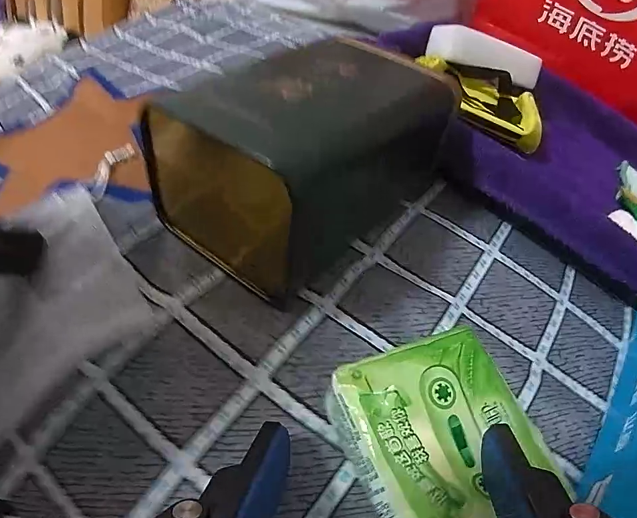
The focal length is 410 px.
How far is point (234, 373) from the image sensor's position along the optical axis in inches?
5.29

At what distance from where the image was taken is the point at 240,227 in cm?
13.8

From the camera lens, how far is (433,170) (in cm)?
20.5

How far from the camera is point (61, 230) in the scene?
16.7cm

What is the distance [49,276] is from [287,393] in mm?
115

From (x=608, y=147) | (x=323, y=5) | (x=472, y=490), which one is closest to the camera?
(x=472, y=490)

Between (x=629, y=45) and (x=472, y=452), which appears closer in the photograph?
(x=472, y=452)

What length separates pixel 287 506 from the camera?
10.7 cm

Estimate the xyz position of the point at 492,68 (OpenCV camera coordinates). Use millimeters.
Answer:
(122, -149, 267)

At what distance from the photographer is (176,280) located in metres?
0.157

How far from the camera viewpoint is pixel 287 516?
105mm

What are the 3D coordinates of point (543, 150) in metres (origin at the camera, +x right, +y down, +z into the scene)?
(0.159, -0.085, 0.262)

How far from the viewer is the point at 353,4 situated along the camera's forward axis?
1.134 feet

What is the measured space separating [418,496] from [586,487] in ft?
0.234

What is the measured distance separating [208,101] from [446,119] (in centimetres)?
10.4

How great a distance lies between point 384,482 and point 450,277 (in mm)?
103

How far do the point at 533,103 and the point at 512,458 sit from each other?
9.67 inches

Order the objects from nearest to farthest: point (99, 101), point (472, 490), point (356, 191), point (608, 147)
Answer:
point (472, 490) → point (356, 191) → point (99, 101) → point (608, 147)

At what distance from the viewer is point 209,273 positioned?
16.0 cm

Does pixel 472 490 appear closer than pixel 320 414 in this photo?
Yes

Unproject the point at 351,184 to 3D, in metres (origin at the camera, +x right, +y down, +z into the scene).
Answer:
(0.011, -0.025, 0.137)

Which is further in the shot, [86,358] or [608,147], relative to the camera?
[608,147]

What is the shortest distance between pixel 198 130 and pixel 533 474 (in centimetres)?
13.2
